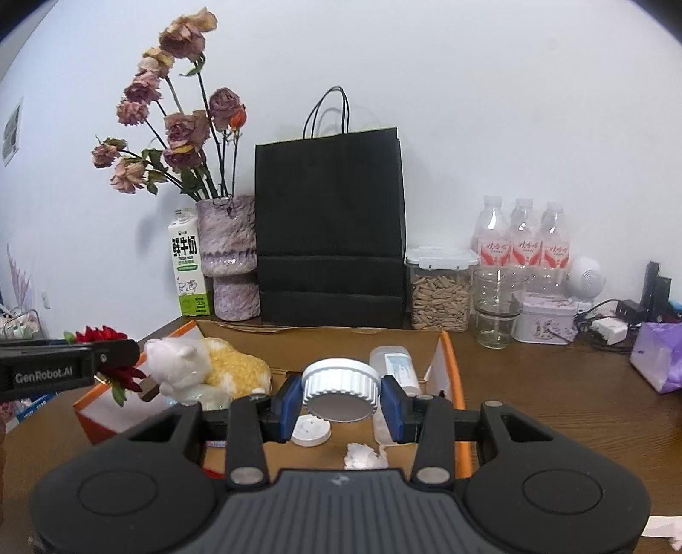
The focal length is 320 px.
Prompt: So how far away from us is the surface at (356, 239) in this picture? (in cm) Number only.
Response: 49.1

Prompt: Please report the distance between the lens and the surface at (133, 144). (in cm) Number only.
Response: 66.4

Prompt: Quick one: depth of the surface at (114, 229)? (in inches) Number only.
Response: 30.5

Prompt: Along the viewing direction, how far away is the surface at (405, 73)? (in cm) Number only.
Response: 46.9

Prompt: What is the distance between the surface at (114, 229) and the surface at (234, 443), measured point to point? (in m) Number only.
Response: 1.015

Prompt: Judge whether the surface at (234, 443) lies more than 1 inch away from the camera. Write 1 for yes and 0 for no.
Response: 1

